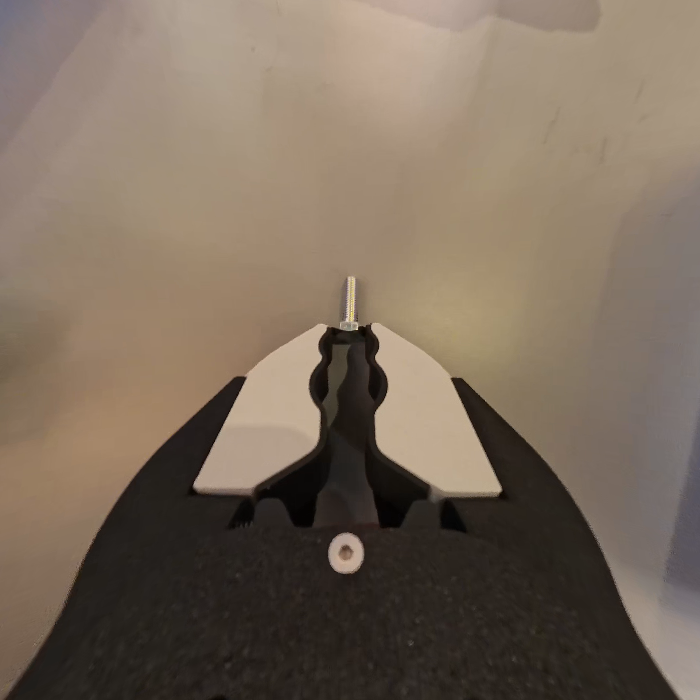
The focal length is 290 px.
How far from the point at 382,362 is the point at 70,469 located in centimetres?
15.6

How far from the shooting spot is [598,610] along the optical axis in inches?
1.82

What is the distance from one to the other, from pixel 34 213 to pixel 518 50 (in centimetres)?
28.8

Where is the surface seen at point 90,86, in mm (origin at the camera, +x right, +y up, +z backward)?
(-151, 153, -171)

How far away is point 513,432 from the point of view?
0.08 metres

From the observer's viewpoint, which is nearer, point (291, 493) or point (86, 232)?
point (291, 493)

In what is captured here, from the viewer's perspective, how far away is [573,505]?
0.06 meters

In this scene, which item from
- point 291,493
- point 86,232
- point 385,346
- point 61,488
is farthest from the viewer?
point 86,232

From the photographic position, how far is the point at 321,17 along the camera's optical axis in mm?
177

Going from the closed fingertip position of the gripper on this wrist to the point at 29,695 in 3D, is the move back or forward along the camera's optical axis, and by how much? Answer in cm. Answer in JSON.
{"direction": "back", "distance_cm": 10.5}

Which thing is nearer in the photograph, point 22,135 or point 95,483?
point 95,483

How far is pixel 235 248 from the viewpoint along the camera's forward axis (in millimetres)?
155

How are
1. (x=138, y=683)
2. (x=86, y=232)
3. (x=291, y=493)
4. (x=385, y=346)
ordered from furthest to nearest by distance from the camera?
1. (x=86, y=232)
2. (x=385, y=346)
3. (x=291, y=493)
4. (x=138, y=683)

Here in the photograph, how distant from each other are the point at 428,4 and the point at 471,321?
197 mm

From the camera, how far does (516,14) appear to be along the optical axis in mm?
175

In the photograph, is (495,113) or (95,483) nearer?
(95,483)

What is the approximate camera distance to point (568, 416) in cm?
13.9

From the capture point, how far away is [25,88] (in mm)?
171

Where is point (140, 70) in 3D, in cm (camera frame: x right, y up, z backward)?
(-12.3, 16.4, -17.2)

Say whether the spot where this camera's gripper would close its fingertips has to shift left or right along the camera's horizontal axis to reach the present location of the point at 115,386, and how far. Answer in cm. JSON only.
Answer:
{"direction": "left", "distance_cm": 11.4}

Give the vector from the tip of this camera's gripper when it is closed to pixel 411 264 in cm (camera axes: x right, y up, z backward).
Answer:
(3.2, 3.5, -0.9)

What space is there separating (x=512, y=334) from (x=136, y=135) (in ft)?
0.76

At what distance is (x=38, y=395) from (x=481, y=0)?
0.33 meters

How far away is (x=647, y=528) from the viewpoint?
130 mm

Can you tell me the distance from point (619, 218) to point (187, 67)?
25.6cm

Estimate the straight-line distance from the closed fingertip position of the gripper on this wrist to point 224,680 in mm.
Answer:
119

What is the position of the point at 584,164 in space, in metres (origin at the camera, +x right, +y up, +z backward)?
(0.127, 0.101, -0.159)
